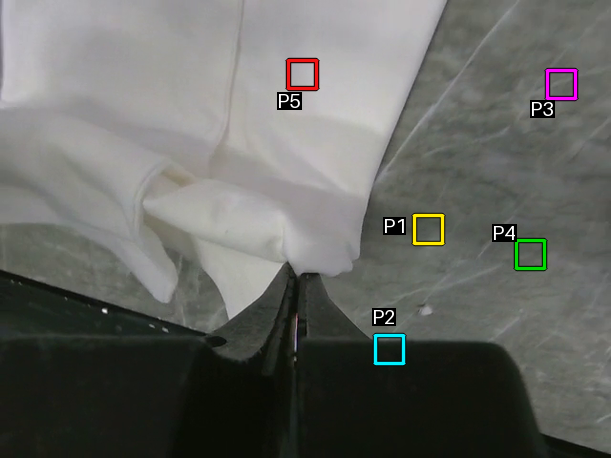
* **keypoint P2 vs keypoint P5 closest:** keypoint P2
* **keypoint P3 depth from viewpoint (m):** 0.19
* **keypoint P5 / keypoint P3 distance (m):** 0.13
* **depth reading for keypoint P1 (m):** 0.23
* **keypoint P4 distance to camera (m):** 0.22
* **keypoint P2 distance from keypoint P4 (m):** 0.22
